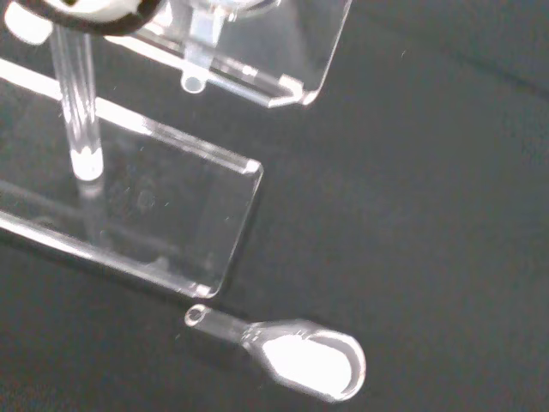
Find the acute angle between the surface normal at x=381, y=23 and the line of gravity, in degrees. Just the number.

0

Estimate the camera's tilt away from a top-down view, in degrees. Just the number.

28

